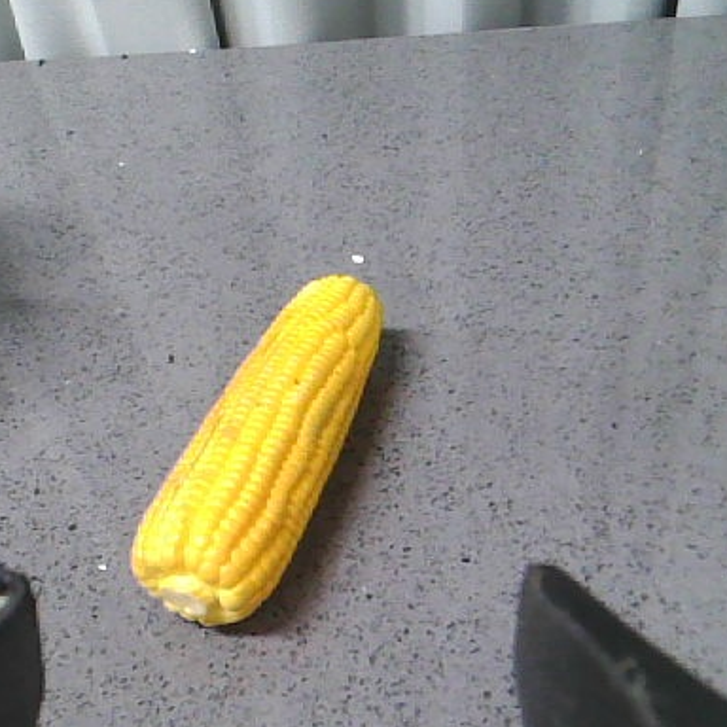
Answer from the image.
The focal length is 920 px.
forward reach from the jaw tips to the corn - 16.3 cm
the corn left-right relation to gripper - Left
